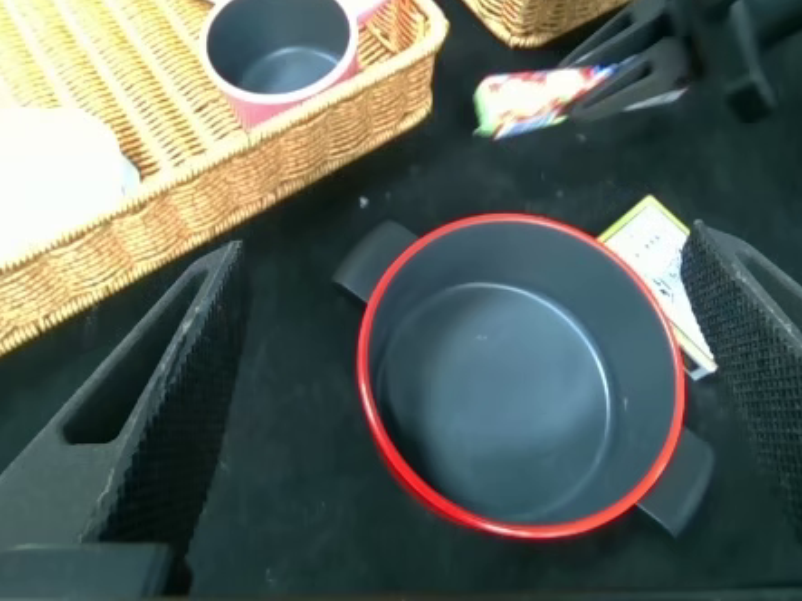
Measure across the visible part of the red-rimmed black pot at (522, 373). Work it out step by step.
Actual size ≈ 14.6 cm
Edges: (510, 214), (538, 537)
Size in the image = sqrt((538 - 510)^2 + (537 - 214)^2) = 324 px
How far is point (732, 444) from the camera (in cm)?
31.6
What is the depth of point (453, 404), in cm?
31.1
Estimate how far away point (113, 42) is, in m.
0.39
